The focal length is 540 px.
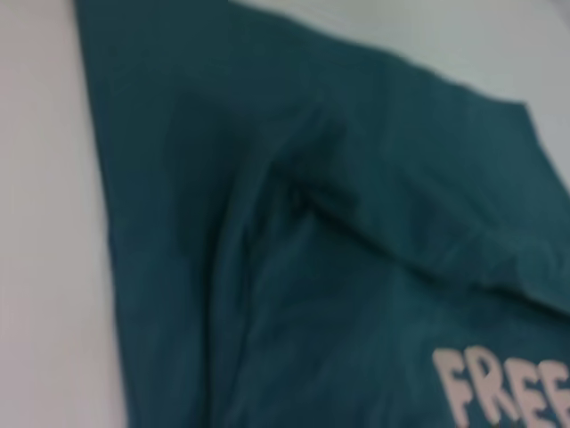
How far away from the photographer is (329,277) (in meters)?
0.331

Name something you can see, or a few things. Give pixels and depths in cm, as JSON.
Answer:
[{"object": "shirt", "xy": [313, 223], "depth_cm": 34.7}]

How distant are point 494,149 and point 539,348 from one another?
222mm

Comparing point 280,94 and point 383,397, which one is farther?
point 280,94

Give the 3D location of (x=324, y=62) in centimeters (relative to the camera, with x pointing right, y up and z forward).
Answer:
(3.9, 13.1, 46.4)

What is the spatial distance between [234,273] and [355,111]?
21.6cm

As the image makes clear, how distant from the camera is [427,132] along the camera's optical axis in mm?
498

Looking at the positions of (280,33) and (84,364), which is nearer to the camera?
(84,364)

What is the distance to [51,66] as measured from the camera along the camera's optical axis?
0.305 meters

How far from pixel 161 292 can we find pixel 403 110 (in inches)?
12.38

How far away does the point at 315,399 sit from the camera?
0.280m

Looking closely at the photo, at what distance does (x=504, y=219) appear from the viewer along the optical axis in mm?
490

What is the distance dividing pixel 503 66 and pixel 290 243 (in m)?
0.513

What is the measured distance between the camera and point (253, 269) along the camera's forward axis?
0.983 feet

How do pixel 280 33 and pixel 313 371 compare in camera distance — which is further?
pixel 280 33

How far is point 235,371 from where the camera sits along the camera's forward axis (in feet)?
0.863

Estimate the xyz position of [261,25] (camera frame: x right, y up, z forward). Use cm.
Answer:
(-1.4, 15.5, 44.0)

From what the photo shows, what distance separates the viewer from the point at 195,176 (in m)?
0.316
